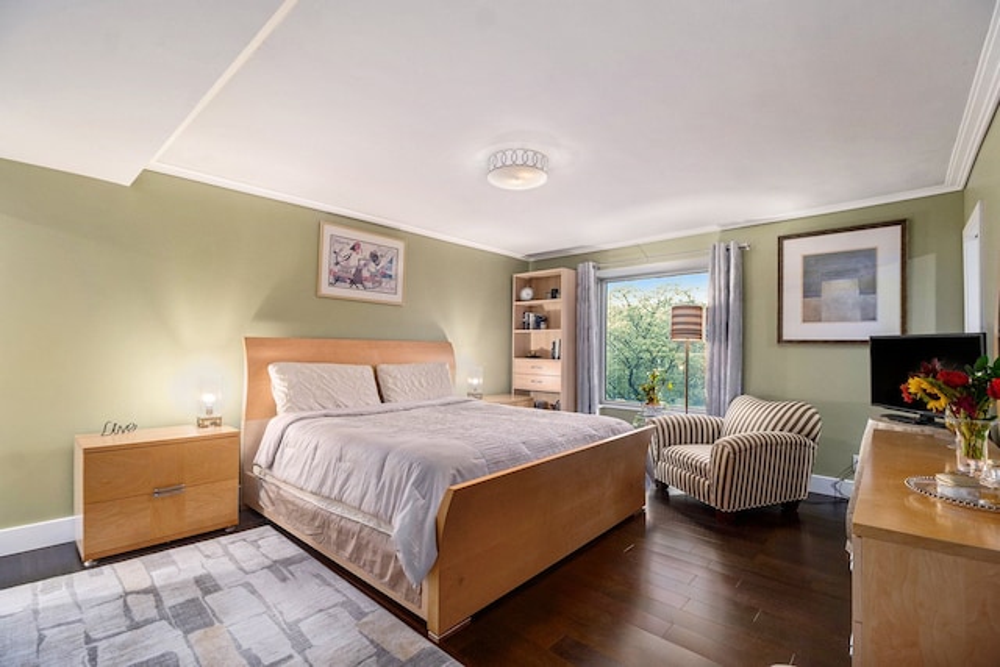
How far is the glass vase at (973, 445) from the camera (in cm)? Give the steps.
Opposite edges: (970, 419), (970, 476)
True size ≈ 17.2 cm
Apparent size = 476 - 419 = 57 px
Focal length ≈ 460 px
Depth = focal length * true size / apparent size = 460 * 17.2 / 57 = 138.8 cm
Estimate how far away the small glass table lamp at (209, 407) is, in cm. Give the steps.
Opposite edges: (209, 380), (209, 428)
True size ≈ 33.8 cm
Apparent size = 428 - 380 = 48 px
Depth = focal length * true size / apparent size = 460 * 33.8 / 48 = 323.9 cm
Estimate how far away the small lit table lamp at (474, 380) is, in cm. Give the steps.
Opposite edges: (475, 365), (475, 398)
True size ≈ 37.3 cm
Apparent size = 398 - 365 = 33 px
Depth = focal length * true size / apparent size = 460 * 37.3 / 33 = 519.9 cm
